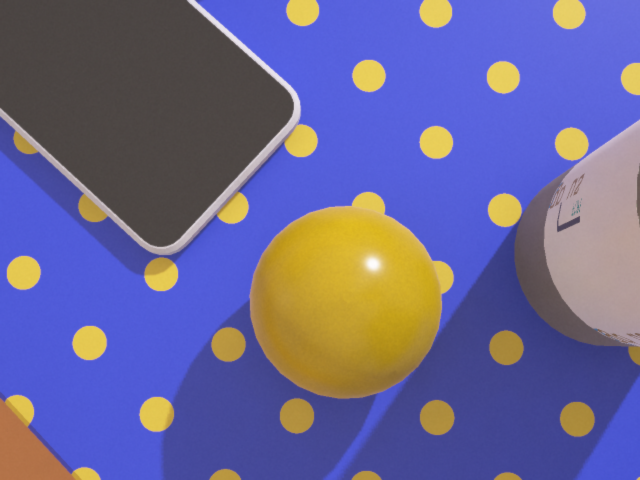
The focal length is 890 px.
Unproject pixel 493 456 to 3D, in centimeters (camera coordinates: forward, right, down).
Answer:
(28.9, 5.6, 7.0)

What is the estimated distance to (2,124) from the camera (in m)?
0.30

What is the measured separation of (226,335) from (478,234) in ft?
0.29

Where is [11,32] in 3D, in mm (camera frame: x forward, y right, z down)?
(296, -102, -69)

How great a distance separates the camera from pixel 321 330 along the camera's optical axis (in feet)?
0.79

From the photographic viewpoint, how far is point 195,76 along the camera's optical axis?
294 millimetres

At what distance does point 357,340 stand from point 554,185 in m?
0.08

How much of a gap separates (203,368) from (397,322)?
80mm

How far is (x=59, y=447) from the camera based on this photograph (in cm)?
28.9

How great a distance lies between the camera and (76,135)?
11.50 inches

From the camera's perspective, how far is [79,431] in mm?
290

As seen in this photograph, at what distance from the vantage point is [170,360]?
292 mm

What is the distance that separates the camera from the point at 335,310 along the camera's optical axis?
238mm

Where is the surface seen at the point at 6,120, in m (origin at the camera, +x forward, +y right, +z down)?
(0.294, -0.103, -0.039)

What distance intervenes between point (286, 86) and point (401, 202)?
0.05 metres

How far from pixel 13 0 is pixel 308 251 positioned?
0.14 metres

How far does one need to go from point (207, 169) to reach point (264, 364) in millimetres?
66

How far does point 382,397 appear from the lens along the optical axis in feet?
0.95
